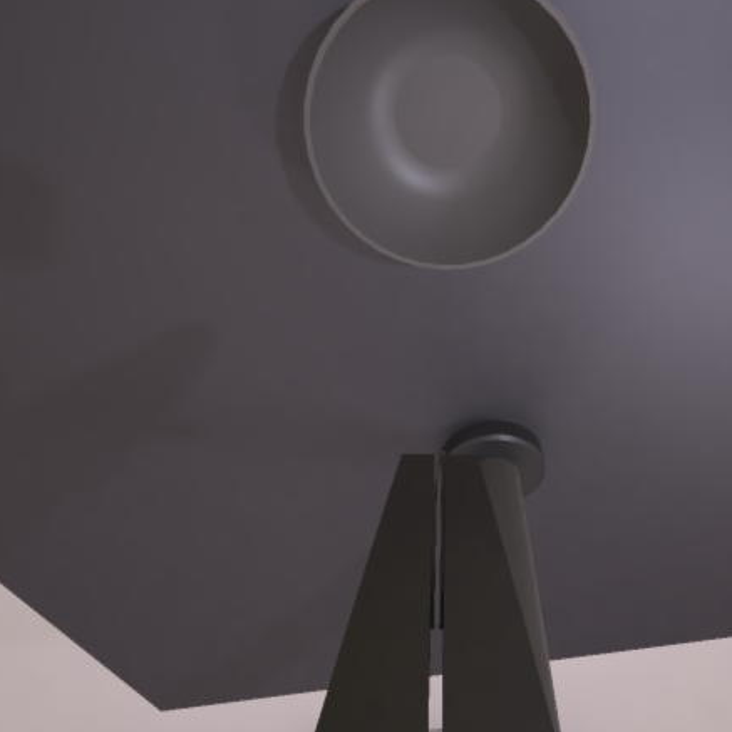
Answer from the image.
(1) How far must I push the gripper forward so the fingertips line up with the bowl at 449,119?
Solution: 26.1cm
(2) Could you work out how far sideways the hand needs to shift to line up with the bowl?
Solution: Right by 0.3cm
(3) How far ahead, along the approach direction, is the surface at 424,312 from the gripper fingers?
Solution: 26.5cm
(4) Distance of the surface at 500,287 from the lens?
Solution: 40.9cm
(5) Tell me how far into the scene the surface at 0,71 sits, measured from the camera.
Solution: 31.7cm
